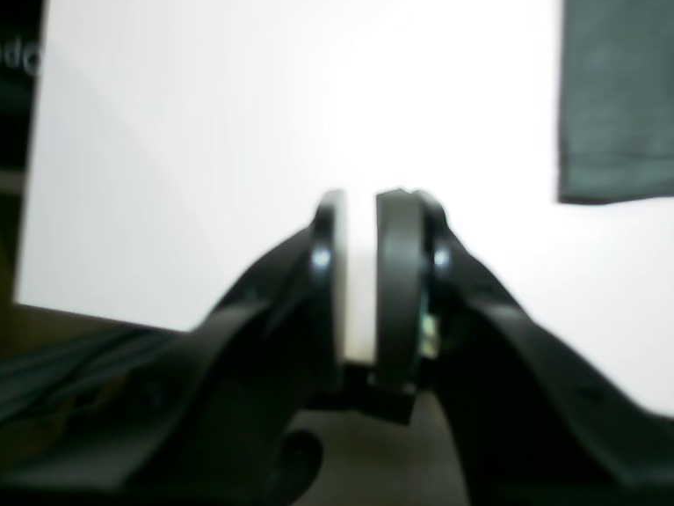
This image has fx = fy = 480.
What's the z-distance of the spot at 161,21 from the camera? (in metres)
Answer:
0.201 m
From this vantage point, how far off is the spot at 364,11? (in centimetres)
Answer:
17.6 cm
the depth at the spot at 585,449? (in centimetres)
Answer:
5.3 cm
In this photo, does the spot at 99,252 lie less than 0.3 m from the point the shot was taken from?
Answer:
Yes
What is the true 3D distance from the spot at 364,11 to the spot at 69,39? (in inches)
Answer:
5.2 in
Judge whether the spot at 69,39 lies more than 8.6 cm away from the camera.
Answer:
Yes
